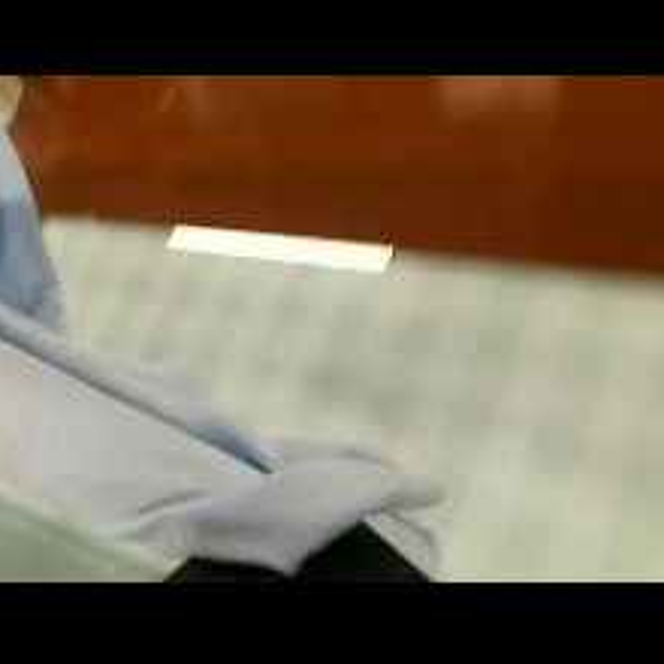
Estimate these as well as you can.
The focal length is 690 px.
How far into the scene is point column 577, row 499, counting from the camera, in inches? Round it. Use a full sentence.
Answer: Point column 577, row 499 appears at a camera distance of 23 in.
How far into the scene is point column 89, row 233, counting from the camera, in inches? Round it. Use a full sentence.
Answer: Point column 89, row 233 appears at a camera distance of 37 in.
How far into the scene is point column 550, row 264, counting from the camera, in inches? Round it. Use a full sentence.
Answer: Point column 550, row 264 appears at a camera distance of 27 in.
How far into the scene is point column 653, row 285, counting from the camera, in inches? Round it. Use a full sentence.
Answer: Point column 653, row 285 appears at a camera distance of 25 in.
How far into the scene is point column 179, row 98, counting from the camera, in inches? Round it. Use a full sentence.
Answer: Point column 179, row 98 appears at a camera distance of 37 in.
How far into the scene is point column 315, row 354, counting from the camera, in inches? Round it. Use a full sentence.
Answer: Point column 315, row 354 appears at a camera distance of 29 in.
